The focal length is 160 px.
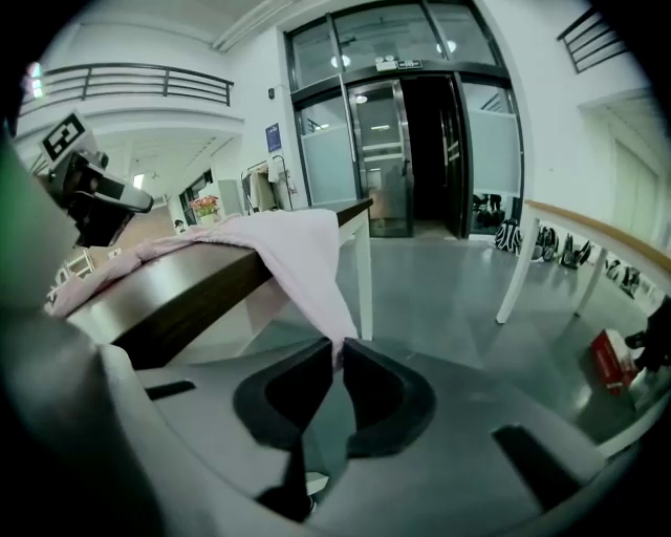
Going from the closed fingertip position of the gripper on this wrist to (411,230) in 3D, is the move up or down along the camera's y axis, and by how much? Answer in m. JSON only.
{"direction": "up", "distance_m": 0.573}

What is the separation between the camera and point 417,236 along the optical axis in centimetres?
242.6

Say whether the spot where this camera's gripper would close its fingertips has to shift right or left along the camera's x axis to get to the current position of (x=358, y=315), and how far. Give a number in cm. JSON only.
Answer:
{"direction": "right", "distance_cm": 15.3}

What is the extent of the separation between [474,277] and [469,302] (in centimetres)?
44.2

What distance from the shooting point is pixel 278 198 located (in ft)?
8.319

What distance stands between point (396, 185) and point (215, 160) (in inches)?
157.62

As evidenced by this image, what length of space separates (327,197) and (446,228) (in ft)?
7.509

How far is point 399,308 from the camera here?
1058 millimetres

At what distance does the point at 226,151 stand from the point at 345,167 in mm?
2652

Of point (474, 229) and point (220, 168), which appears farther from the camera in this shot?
point (220, 168)

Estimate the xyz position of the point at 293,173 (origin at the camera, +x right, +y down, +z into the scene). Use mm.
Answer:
(-716, -1443, 2310)

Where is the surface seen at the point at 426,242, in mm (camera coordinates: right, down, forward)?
(1297, -295, 2129)

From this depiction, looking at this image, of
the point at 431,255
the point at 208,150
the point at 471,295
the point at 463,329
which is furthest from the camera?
the point at 208,150

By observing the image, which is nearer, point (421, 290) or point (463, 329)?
point (463, 329)

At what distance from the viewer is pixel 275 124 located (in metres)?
2.011

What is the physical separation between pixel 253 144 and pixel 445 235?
374.5cm

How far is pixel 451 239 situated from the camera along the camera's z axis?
2.102 m

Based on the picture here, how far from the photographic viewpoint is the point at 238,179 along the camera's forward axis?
2773 millimetres

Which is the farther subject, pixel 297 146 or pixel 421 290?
pixel 297 146

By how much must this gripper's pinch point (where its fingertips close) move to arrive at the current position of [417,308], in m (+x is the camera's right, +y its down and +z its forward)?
(0.573, 0.271, 0.916)

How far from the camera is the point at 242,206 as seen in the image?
9.922 ft

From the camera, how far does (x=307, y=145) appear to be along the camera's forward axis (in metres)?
2.359

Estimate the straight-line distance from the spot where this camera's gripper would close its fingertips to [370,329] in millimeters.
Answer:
795

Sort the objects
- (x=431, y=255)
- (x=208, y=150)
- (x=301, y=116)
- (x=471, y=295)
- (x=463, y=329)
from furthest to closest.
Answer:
1. (x=208, y=150)
2. (x=301, y=116)
3. (x=431, y=255)
4. (x=471, y=295)
5. (x=463, y=329)

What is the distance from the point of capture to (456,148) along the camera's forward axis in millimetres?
1665

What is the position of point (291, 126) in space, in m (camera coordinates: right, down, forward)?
(-0.757, -2.275, 2.098)

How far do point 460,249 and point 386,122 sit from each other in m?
2.063
